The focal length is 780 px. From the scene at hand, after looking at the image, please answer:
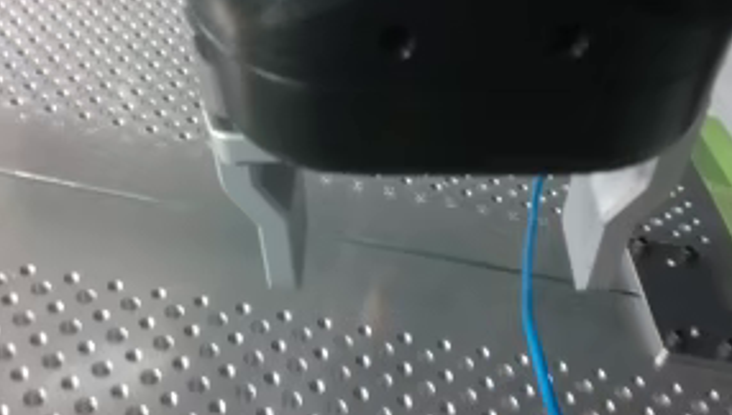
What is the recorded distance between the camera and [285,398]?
336 mm

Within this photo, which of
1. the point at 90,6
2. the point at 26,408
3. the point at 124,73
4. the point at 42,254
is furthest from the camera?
the point at 90,6

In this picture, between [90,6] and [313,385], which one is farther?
[90,6]

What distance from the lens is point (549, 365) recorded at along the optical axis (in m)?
0.38

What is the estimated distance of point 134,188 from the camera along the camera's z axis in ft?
1.42

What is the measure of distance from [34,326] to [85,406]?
0.164 ft

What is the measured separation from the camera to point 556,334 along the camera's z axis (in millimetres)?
403

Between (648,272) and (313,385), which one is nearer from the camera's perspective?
(313,385)

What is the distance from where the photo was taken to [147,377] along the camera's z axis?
1.080ft

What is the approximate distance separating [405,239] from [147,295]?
5.86 inches

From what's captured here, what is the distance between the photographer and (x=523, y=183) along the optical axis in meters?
0.52

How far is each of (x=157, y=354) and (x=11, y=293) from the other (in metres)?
0.07

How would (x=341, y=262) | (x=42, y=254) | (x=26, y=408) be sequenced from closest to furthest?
(x=26, y=408) < (x=42, y=254) < (x=341, y=262)

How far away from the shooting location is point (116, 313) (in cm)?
35.5

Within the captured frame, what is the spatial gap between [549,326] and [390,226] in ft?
0.35

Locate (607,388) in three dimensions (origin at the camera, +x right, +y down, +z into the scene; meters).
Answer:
(0.119, 0.089, 0.378)

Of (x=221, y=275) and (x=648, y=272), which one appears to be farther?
(x=648, y=272)

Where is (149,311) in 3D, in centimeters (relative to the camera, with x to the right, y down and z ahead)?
(-10.0, 4.8, 36.0)

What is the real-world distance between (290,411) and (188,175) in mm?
175

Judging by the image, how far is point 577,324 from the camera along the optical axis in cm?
41.4

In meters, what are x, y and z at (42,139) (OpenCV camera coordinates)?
(-0.184, -0.038, 0.450)

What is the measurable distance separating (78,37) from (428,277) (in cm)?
31.3

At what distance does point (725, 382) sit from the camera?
0.40 m
